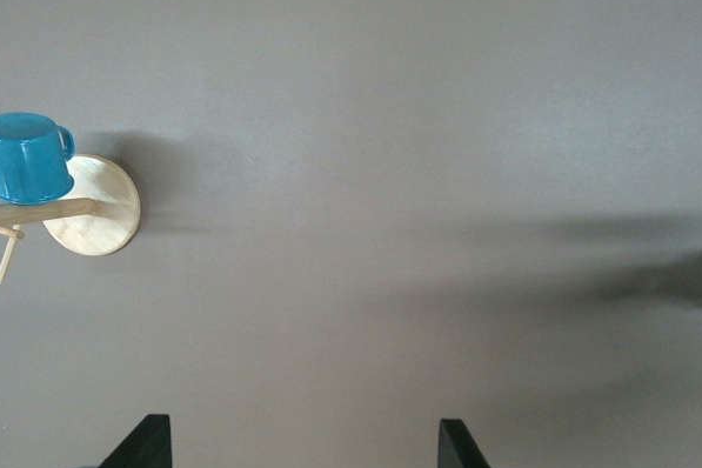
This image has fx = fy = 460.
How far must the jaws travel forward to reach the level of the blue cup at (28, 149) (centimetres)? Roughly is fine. About 28 centimetres
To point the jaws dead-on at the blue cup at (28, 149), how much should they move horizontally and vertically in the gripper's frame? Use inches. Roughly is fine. 11 inches to the left, then 6 inches up
